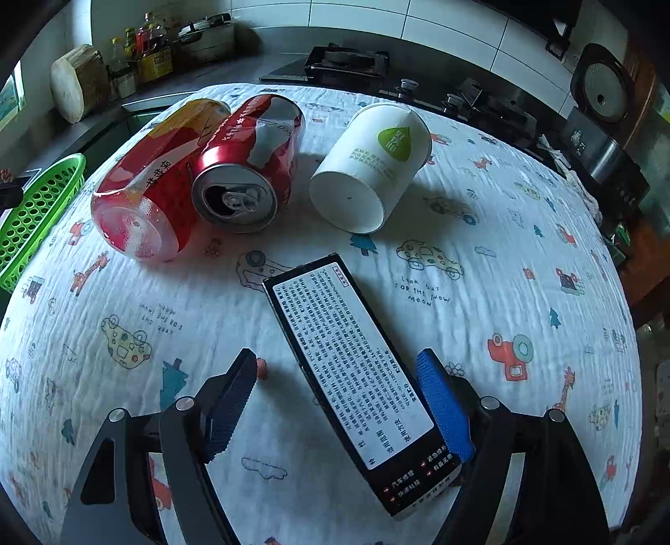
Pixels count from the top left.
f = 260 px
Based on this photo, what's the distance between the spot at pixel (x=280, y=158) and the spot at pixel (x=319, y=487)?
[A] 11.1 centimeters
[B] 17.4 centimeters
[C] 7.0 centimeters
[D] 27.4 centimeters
B
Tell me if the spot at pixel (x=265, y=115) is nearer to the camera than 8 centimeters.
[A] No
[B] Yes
A
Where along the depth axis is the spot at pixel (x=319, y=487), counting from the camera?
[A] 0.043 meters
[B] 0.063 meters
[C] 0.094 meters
C
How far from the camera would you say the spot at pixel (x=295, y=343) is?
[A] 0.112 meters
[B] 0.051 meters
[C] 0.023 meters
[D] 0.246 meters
A
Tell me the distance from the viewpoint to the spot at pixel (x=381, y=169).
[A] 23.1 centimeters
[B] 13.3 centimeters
B
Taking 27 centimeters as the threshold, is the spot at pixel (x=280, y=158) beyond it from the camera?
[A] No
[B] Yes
A
